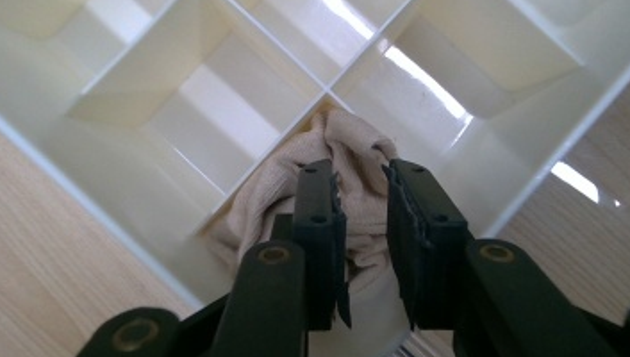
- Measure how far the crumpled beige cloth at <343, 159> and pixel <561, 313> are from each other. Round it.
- 7 cm
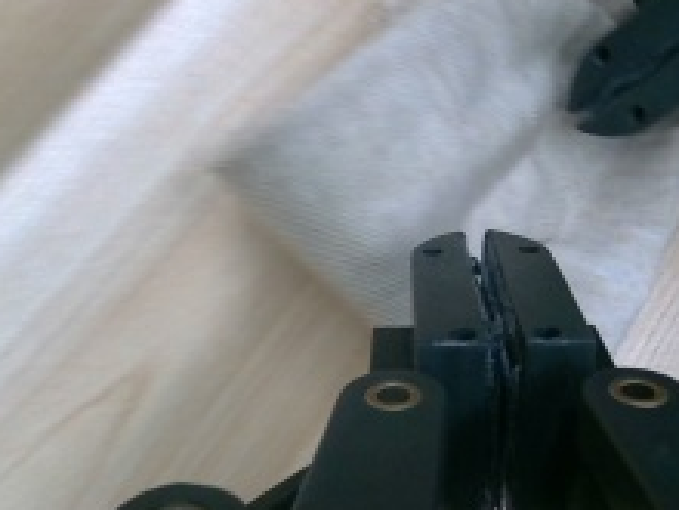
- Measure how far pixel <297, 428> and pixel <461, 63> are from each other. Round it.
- 8 cm
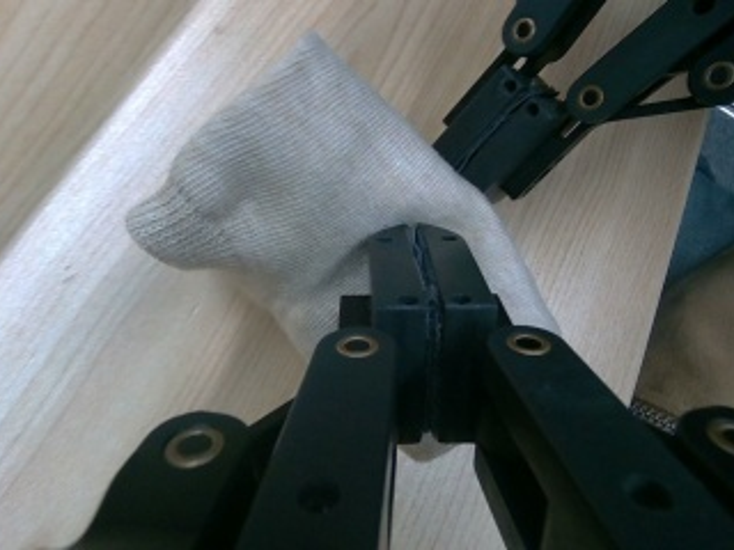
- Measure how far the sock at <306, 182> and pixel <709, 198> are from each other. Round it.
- 25 cm
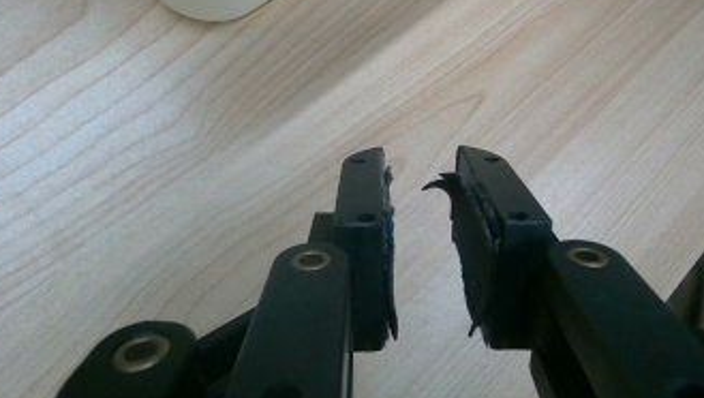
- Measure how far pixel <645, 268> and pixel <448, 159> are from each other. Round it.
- 10 cm
